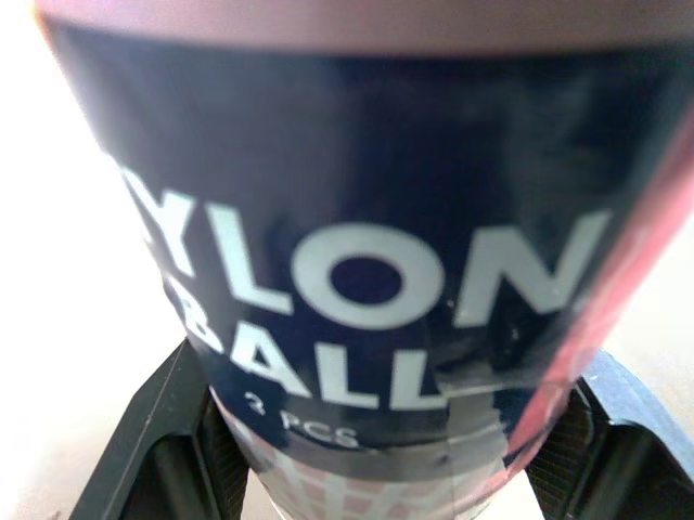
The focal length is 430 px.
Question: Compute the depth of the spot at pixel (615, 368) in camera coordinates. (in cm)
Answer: Roughly 6.5 centimeters from the viewpoint.

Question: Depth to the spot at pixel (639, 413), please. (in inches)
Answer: It's about 2.3 inches away.

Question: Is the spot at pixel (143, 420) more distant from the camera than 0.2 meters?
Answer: no

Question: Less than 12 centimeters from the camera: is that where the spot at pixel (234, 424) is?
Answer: yes

